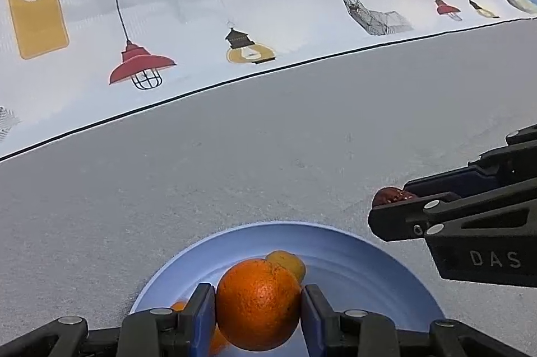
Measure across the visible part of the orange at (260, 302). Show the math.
Physical size ≈ 3.5 cm
Edges: (260, 257), (260, 351)
Size in the image = 351 − 257 = 94 px
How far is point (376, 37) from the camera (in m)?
0.590
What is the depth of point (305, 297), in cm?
13.8
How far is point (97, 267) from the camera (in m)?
0.276
